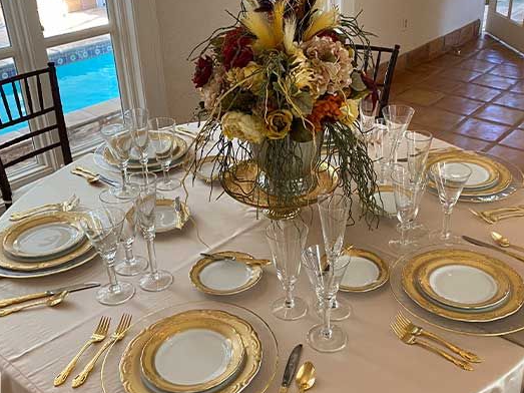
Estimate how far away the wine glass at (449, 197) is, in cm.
133.4
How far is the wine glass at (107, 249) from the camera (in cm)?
122.2
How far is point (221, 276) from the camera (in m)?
1.291
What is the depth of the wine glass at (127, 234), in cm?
134.9
